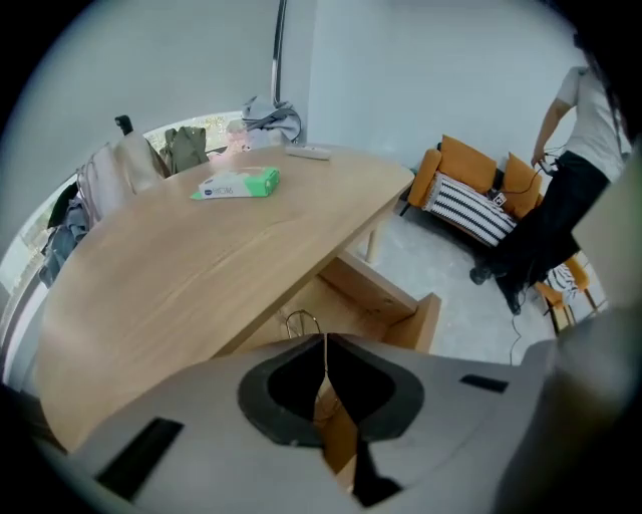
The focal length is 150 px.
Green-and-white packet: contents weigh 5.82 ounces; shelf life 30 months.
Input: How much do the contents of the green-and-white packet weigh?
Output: 5.82 ounces
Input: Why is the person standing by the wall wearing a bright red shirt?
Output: The person's shirt is not red; it's a light grey or white colour.
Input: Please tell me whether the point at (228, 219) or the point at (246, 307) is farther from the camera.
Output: The point at (228, 219), it's more distant.
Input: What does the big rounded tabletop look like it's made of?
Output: Light-coloured wood
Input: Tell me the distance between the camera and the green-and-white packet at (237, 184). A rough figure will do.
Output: Approximately 17 cm.
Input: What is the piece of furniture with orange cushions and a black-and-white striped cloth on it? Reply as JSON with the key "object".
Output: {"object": "sofa"}
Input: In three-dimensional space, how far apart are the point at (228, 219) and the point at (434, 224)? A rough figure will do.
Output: They're about 148 cm apart.
